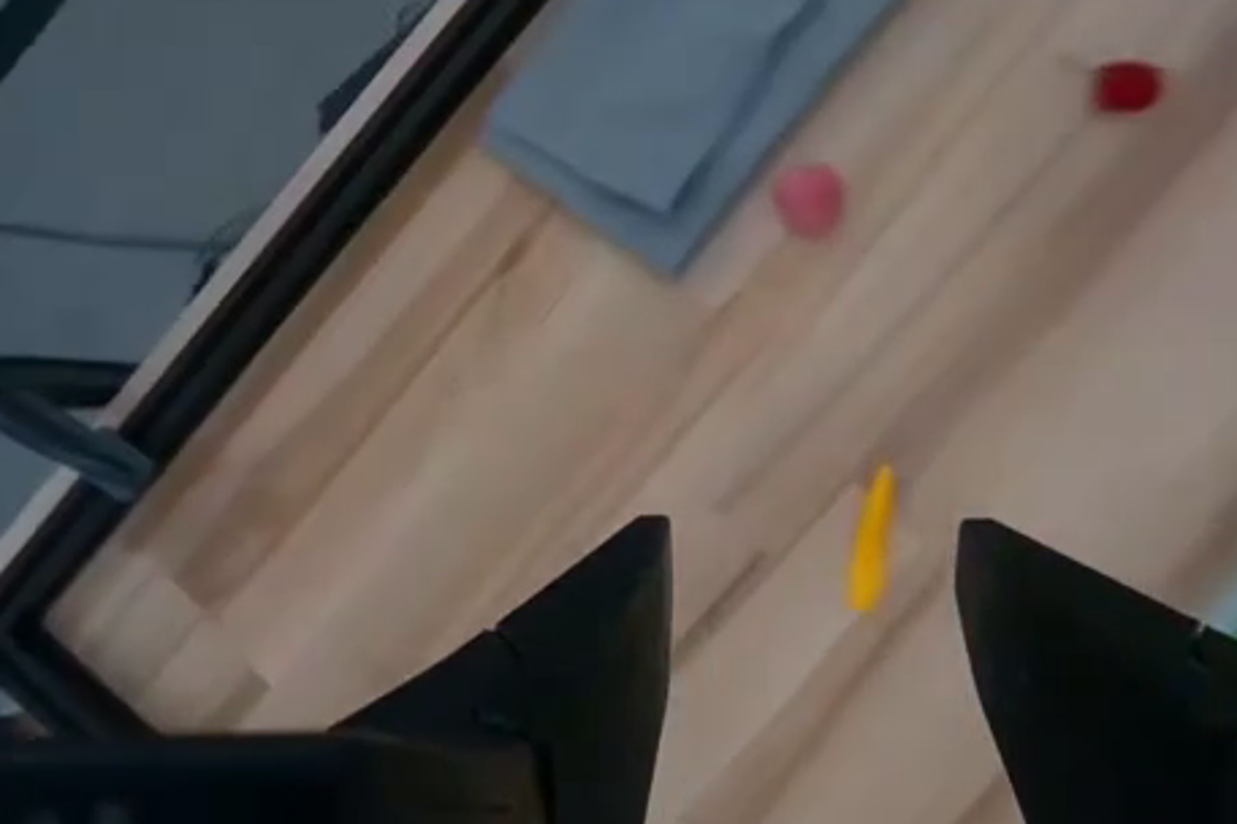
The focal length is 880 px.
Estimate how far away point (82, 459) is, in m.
0.380
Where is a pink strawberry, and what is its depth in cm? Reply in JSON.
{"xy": [809, 199], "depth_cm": 38.0}
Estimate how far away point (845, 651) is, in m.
0.398
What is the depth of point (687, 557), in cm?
40.2
